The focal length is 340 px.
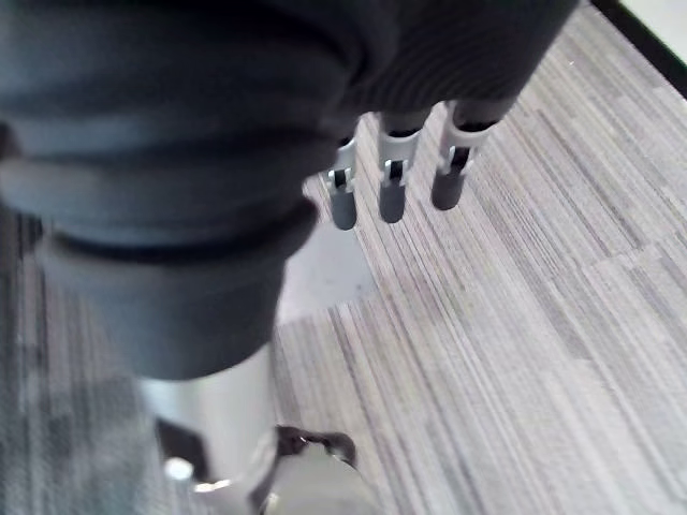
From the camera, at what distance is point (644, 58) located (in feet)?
2.241

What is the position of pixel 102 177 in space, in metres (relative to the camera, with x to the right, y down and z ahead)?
(-0.051, -0.022, 0.077)

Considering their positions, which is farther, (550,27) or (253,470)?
(253,470)

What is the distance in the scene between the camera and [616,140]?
61.6 centimetres

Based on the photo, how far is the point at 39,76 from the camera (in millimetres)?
64

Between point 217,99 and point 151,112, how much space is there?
0.013 metres

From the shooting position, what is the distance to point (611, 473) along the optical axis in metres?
0.437

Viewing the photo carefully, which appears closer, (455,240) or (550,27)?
(550,27)

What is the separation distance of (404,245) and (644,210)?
413 millimetres

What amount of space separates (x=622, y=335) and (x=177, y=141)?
0.642 m

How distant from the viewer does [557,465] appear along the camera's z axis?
443 mm

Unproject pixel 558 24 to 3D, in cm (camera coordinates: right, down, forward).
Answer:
(5.6, -6.1, 8.2)

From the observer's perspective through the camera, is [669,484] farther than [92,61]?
Yes

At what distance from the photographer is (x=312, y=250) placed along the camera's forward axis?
21.61 inches

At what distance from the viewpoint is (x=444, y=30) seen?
0.070m

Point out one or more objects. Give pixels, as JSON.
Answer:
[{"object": "floor", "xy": [515, 322]}]

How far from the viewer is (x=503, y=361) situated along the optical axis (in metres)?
0.488

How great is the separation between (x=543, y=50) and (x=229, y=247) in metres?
0.094
